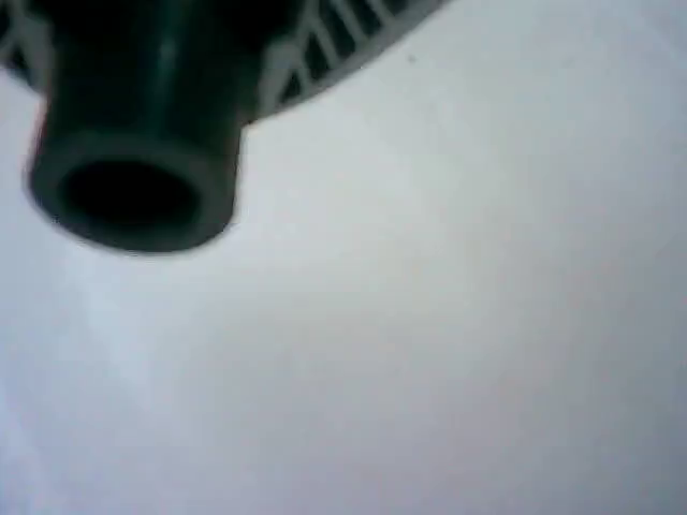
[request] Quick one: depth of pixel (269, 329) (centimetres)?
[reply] 19.8 centimetres
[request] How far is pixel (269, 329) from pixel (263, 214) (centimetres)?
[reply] 5.0 centimetres
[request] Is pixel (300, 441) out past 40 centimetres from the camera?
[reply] no
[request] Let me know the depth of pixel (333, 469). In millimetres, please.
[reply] 233 millimetres
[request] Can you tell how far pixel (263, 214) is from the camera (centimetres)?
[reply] 17.6 centimetres
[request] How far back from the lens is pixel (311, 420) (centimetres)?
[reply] 21.9 centimetres
